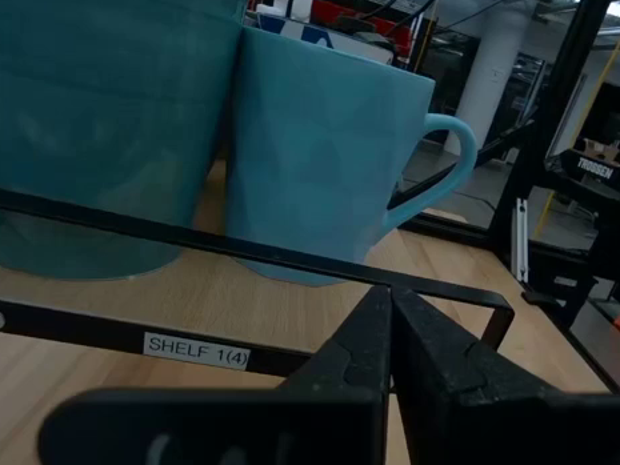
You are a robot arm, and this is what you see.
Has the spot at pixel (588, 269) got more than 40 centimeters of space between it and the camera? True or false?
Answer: True
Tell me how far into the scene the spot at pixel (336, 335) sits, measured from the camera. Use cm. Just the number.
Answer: 7.7
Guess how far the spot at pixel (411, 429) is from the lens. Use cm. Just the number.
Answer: 8.4
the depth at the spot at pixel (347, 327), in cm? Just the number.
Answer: 8.0
